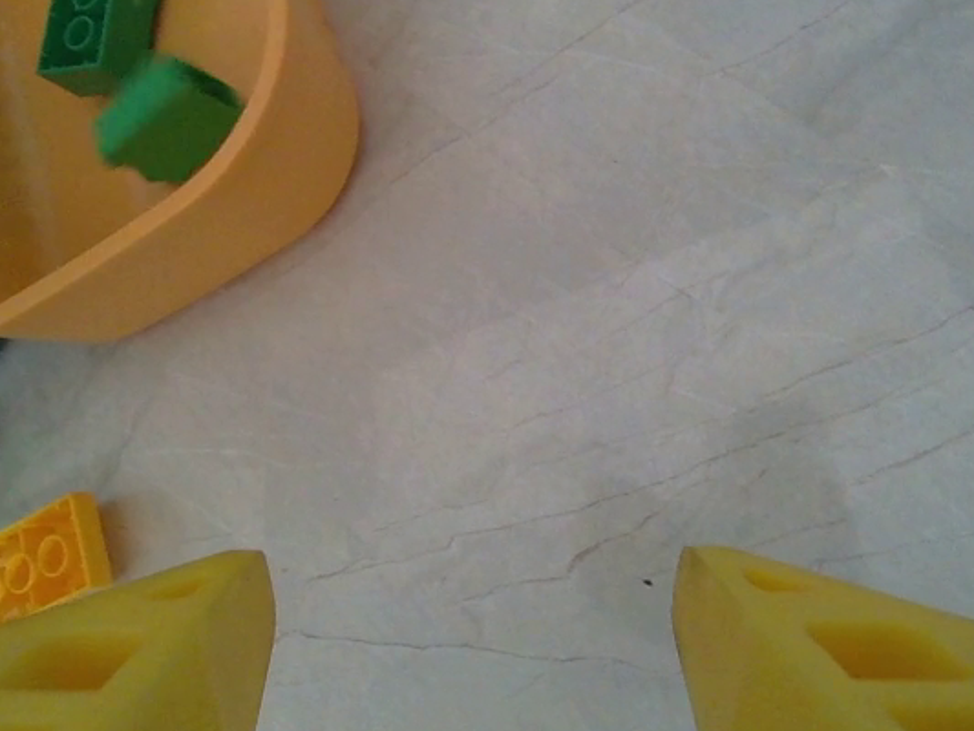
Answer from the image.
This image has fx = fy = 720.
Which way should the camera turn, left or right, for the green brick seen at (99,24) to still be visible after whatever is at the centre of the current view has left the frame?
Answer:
left
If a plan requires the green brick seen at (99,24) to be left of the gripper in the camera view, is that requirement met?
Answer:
yes
